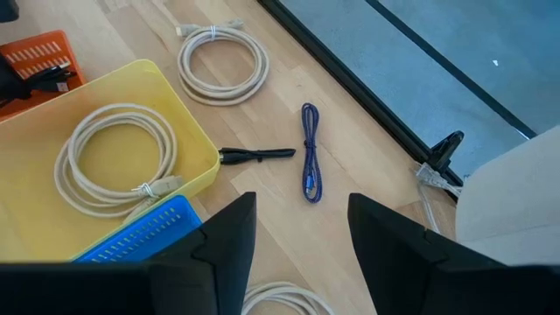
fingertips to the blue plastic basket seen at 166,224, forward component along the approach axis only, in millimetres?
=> The gripper's remaining advance to be level with the blue plastic basket seen at 166,224 is 187 mm.
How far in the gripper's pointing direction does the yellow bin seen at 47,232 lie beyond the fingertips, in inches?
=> Depth-wise, along the approach, the yellow bin seen at 47,232 lies in front of the fingers by 7.5 in.
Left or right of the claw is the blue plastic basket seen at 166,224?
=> Horizontally, the blue plastic basket seen at 166,224 is offset from the gripper to the left.
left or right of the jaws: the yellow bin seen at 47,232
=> In the photo, the yellow bin seen at 47,232 is found to the left of the gripper.
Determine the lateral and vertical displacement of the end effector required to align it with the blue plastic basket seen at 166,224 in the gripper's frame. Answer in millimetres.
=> The in-plane displacement from the gripper axis to the blue plastic basket seen at 166,224 amounts to 142 mm to the left and 137 mm down.
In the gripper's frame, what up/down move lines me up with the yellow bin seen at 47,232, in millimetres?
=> The up/down move of the end effector in its own frame that lines it up with the yellow bin seen at 47,232 is 151 mm down.
